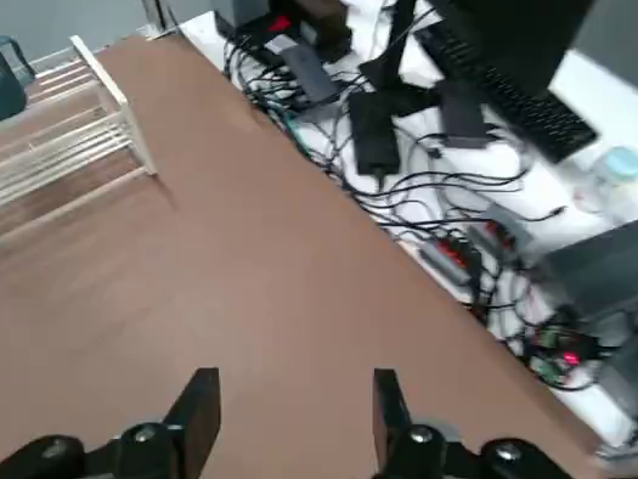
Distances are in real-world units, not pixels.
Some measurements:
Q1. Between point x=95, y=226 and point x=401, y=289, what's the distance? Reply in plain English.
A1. I get 20.3 inches.

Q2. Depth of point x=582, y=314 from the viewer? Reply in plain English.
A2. About 27.5 inches.

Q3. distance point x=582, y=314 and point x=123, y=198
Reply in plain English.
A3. Best guess: 30.1 inches.

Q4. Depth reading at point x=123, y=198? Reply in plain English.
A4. Point x=123, y=198 sits about 32.1 inches away.

